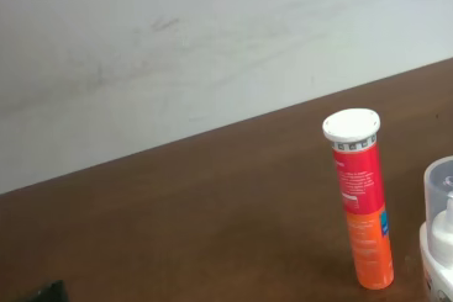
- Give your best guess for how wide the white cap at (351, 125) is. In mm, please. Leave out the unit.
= 34
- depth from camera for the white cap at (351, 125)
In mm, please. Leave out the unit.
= 240
